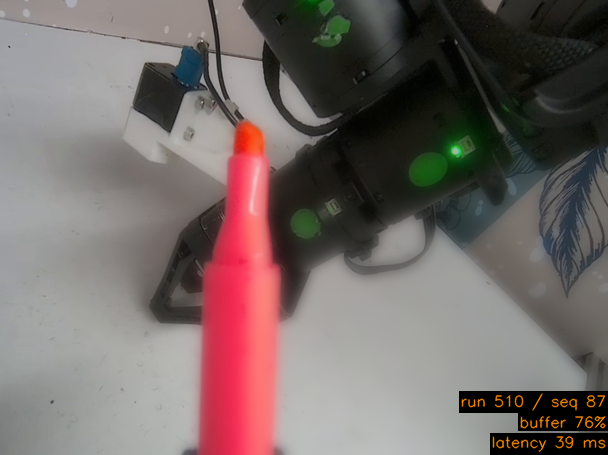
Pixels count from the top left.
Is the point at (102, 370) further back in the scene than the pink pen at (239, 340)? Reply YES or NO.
YES
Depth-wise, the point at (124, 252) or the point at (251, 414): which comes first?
the point at (251, 414)
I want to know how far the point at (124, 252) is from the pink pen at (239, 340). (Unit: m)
0.250 m
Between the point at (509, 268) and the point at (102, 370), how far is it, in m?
0.652 m
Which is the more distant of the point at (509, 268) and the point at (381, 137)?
the point at (509, 268)
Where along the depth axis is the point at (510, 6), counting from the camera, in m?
0.198 m
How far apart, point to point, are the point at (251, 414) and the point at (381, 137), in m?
0.143 m
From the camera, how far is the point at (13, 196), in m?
0.253 m
